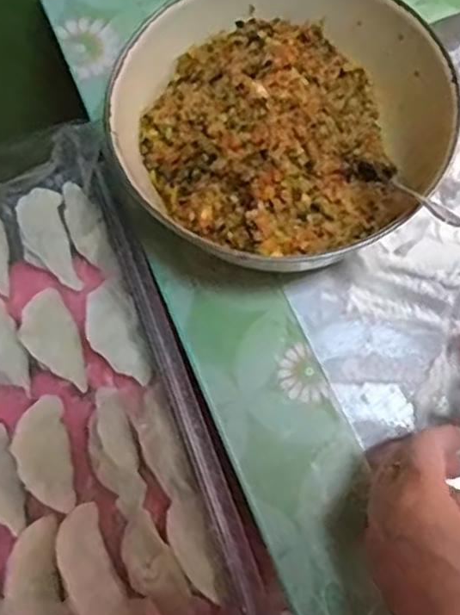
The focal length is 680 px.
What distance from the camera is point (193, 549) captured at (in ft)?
1.345

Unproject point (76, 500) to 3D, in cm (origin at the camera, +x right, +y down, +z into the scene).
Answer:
(-9.7, 12.3, 43.7)

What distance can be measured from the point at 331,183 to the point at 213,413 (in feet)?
0.526

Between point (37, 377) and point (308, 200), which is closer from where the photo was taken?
point (308, 200)

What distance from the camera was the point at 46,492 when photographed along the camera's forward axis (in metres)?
0.431

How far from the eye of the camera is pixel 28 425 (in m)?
0.441

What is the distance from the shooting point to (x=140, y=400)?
44.3 cm

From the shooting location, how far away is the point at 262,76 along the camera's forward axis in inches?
16.56

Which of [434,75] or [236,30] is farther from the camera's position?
[236,30]

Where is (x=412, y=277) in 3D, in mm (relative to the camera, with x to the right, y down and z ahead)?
(120, -20, 441)

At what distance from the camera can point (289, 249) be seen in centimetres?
38.8

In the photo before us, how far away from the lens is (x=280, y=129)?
0.419 metres

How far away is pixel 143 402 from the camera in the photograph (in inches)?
17.42

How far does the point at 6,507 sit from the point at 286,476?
17.7 centimetres

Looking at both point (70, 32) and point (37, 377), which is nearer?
point (37, 377)

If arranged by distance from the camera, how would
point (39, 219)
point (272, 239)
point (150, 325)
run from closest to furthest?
point (272, 239), point (150, 325), point (39, 219)

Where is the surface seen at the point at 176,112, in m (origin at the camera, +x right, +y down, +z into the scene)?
(-0.034, -0.123, 0.429)

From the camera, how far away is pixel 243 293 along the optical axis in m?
0.447

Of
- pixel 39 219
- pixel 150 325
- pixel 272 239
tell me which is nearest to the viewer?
pixel 272 239

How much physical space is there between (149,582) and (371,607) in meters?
0.129

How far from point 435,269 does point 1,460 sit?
310 millimetres

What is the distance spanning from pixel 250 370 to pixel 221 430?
0.136 feet

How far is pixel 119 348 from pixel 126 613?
0.531 ft
